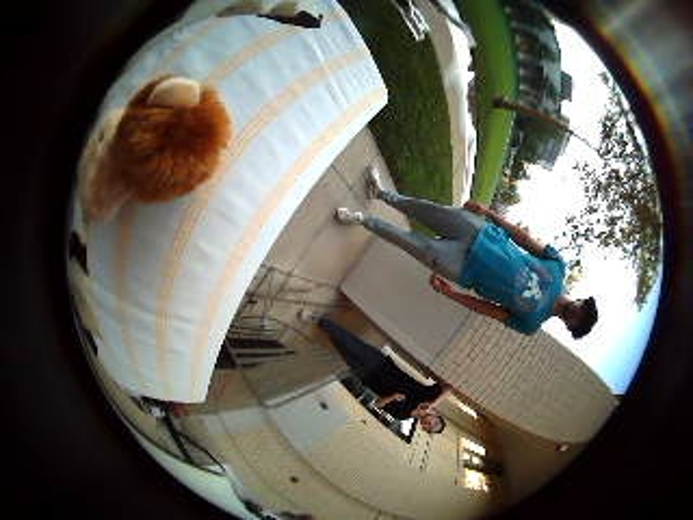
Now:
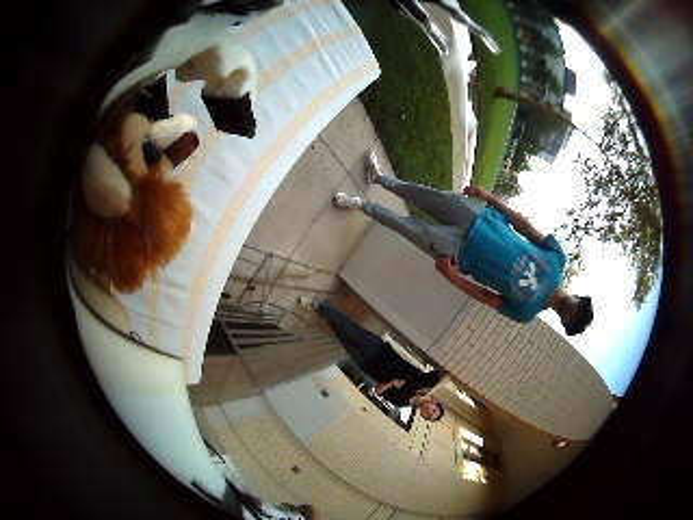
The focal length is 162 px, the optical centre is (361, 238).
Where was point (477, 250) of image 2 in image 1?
[479, 264]
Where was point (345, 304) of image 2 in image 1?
[345, 317]
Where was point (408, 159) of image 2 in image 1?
[409, 173]
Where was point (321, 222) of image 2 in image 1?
[323, 236]
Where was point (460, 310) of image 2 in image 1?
[462, 324]
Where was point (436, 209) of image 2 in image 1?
[437, 224]
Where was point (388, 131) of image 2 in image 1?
[390, 146]
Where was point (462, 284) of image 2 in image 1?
[464, 299]
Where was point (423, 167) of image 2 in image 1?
[423, 181]
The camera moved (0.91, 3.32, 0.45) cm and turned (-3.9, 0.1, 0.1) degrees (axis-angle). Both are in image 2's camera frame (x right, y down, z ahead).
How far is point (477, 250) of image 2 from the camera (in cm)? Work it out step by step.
Same point in image 1: (479, 264)
Lens distortion: too large to triangulate
Depth ≈ 67.3 cm
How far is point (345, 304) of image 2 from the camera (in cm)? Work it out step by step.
Same point in image 1: (345, 317)
Lens distortion: small
Corrected for the turn = (345, 317) rotated by (3.9, -0.1, -0.1) degrees = (345, 304)
Shift in x = 345 - 345 = 0 px, too small to triangulate
Depth ≈ 222.3 cm
